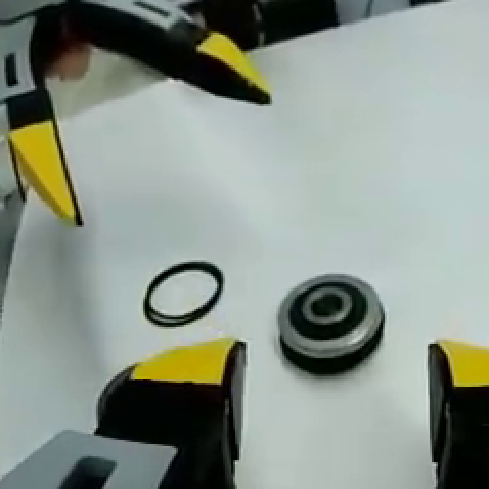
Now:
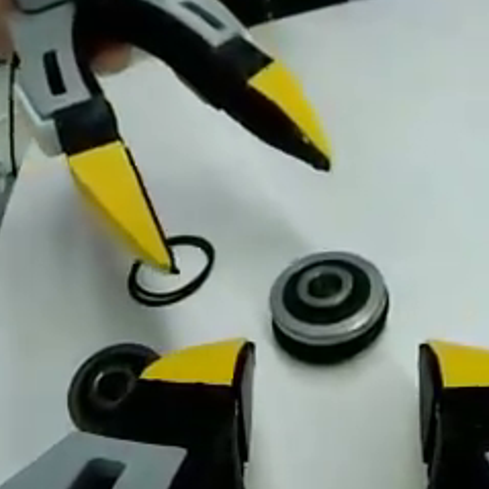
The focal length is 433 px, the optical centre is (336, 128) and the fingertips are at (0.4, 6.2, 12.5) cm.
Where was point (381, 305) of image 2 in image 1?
[377, 322]
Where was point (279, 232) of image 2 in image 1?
[284, 255]
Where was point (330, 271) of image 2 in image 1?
[331, 292]
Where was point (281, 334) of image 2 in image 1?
[287, 349]
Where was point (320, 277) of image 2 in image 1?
[322, 297]
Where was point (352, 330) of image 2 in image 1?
[352, 344]
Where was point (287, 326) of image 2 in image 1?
[293, 341]
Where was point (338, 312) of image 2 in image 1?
[339, 328]
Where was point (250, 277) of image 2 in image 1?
[258, 299]
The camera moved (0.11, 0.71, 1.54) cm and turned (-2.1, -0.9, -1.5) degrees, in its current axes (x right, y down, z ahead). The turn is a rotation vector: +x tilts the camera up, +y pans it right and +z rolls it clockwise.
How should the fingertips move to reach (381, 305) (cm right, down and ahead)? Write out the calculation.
Same point in image 1: (377, 322)
Lens distortion: too large to triangulate
Depth ≈ 14.0 cm
Right of the camera ≈ 1.6 cm
Down from the camera ≈ 6.1 cm
Offset = (right, down, depth) − fingertips = (1.6, 6.1, 14.0) − (0.4, 6.2, 12.5) = (1.2, -0.1, 1.5) cm
Between the fingers? maybe
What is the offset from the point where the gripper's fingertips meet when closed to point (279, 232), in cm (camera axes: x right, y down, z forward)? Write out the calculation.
Same point in image 1: (284, 255)
Lens distortion: small
Without the rotation = (284, 255) rotated by (2.1, 0.9, 1.5) degrees = (288, 236)
Parallax in x = 288 − 279 = 9 px, too small to triangulate
Depth ≈ 20.8 cm
Right of the camera = (x − centre x) × depth ÷ focal length = (279 − 336) × 20.8 ÷ 433 = -2.7 cm
Down from the camera = (y − centre y) × depth ÷ focal length = (232 − 128) × 20.8 ÷ 433 = 5.0 cm
Offset = (right, down, depth) − fingertips = (-2.7, 5.0, 20.8) − (0.4, 6.2, 12.5) = (-3.1, -1.2, 8.3) cm
Between the fingers? no
